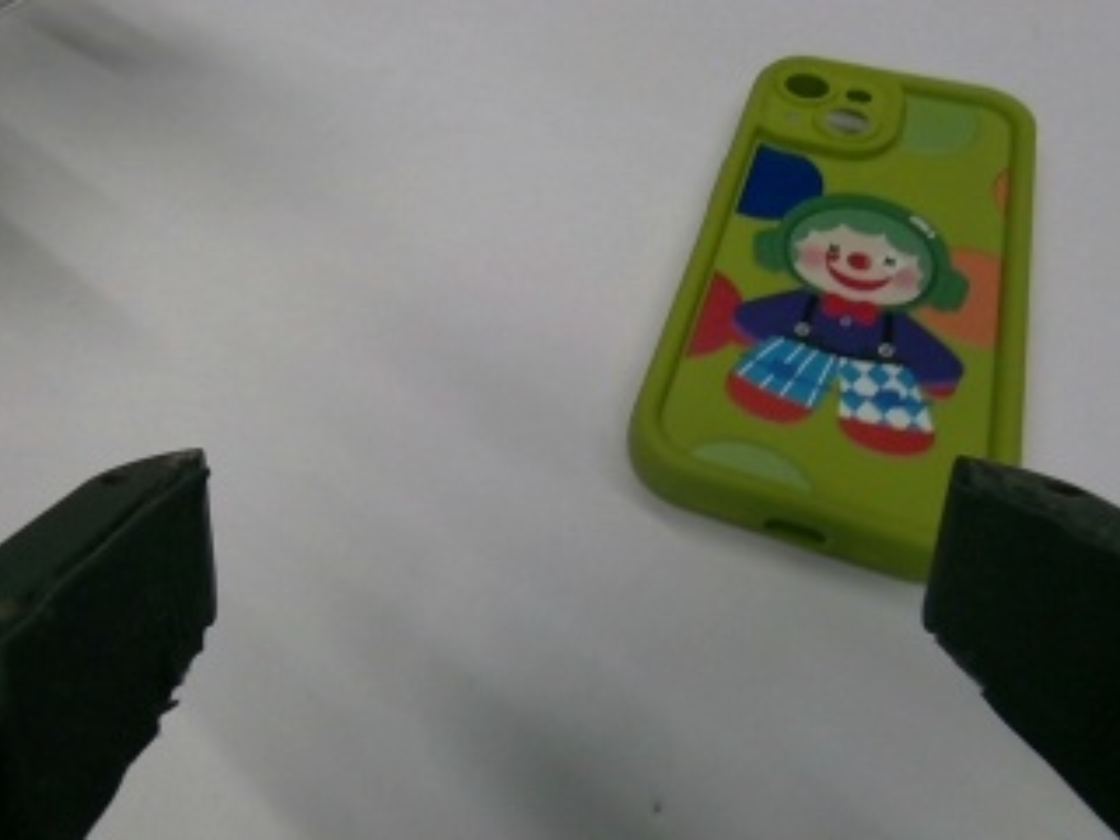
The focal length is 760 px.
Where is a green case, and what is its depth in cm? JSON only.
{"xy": [834, 372], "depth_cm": 16.6}
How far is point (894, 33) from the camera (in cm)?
23.9
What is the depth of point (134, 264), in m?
0.209
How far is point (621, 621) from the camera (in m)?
0.146
